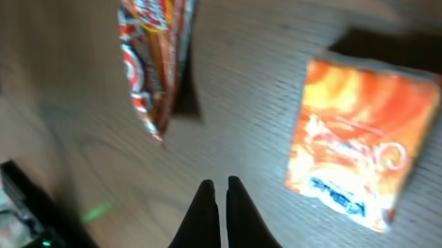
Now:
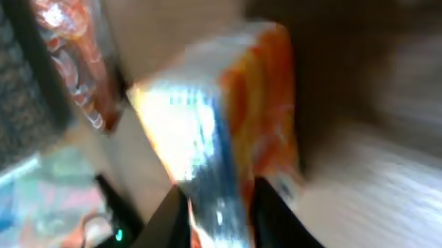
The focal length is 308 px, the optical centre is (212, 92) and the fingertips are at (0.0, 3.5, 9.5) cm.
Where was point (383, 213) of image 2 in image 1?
out of view
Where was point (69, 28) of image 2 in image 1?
[153, 18]
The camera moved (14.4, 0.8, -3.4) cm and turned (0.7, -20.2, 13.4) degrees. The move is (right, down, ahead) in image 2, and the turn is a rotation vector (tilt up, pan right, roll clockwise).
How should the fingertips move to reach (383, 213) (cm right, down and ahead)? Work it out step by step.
Match in image 1: out of view, so can't triangulate
Depth by eye ≈ 9.6 cm
Right of the camera = (x − centre x) × depth / focal length = (383 − 212) × 9.6 / 308 = 5.3 cm
Down from the camera = (y − centre y) × depth / focal length = (213 − 92) × 9.6 / 308 = 3.8 cm
From the fingertips = (right, down, depth) − fingertips = (5.3, 3.8, 9.6) − (0.0, 3.5, 9.5) = (5.3, 0.3, 0.1) cm
If I closed now, would that point be between the fingertips? no
